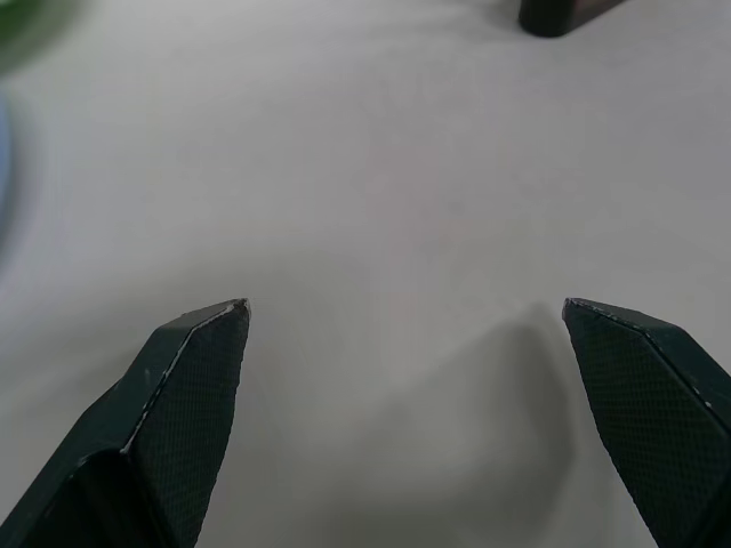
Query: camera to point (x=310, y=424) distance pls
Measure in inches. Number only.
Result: 3.9
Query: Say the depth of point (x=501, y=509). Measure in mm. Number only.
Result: 90
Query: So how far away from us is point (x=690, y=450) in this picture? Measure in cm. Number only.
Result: 6.2
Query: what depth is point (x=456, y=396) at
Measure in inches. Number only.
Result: 4.0
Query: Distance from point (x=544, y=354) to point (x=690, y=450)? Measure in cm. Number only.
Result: 4.5
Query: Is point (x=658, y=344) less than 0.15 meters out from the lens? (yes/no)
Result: Yes
